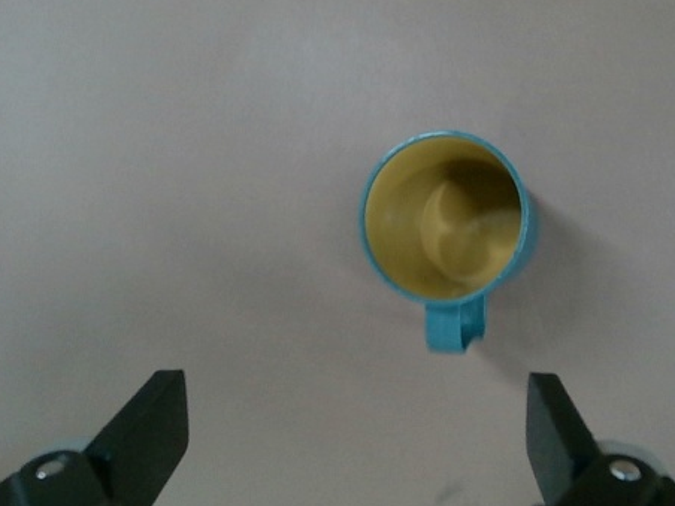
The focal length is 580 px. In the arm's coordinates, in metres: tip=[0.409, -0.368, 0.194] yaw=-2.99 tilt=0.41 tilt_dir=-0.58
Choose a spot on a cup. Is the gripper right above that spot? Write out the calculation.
Cup: pixel (444, 215)
Where the gripper would land: (480, 343)
Offset right in the picture: about -0.018 m
Offset up in the picture: about 0.080 m
Picture right, in the arm's axes = (cos(yaw), sin(yaw)) = (cos(-2.99), sin(-2.99)) = (-0.989, -0.151)
Picture up, in the arm's axes = (-sin(yaw), cos(yaw)) = (0.151, -0.989)
Move = offset right * picture right + offset up * picture up = -0.018 * (-0.989, -0.151) + 0.080 * (0.151, -0.989) = (0.030, -0.076) m
New position = tip + move = (0.409, -0.368) + (0.030, -0.076) = (0.439, -0.444) m
Distance to move = sqrt(0.030^2 + (-0.076)^2) = 0.082 m
Lined up (within 0.02 m)? 0.082 >= 0.02, so no
